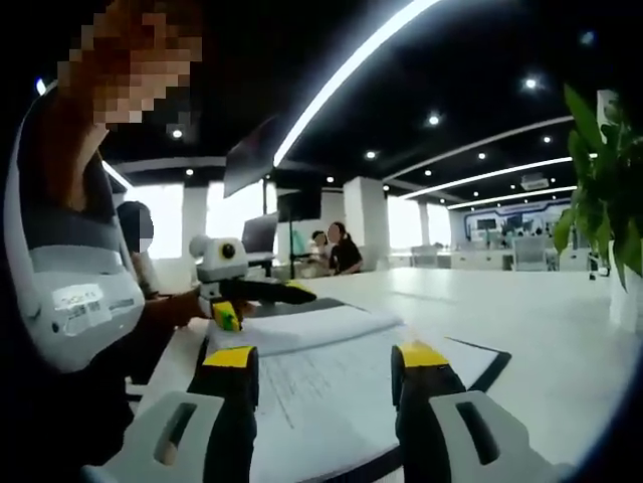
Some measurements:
Need the farther of the spot at pixel (215,290) and the spot at pixel (314,179) from the camera. The spot at pixel (314,179).
Need the farther of the spot at pixel (337,133) and the spot at pixel (452,379) from the camera. The spot at pixel (337,133).
Need the farther of the spot at pixel (194,174) and the spot at pixel (240,176) from the camera. The spot at pixel (194,174).
how far away is the spot at pixel (447,178) from the camera in this shot
Use meters. 4.79 m.
